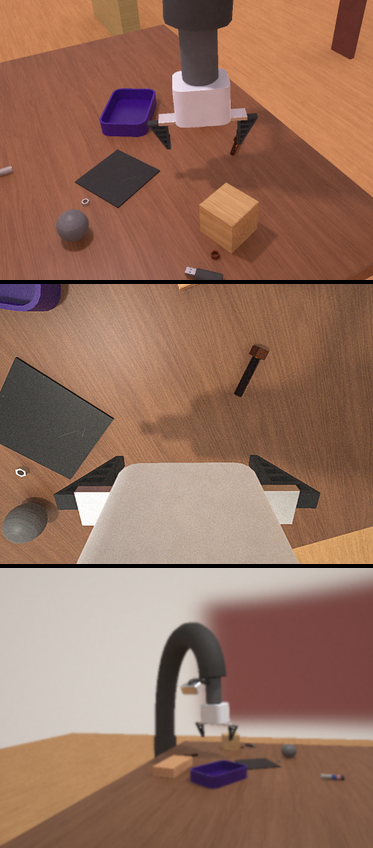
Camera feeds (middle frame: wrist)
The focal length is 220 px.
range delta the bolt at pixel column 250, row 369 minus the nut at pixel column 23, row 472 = -5.4 centimeters.
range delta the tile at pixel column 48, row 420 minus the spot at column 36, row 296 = 6.4 centimeters.
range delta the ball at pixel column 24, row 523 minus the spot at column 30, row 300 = 6.2 centimeters.
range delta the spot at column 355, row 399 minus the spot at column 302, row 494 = 7.9 centimeters.
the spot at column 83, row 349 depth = 18.0 centimeters.
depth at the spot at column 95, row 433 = 21.2 centimeters.
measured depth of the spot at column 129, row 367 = 18.7 centimeters.
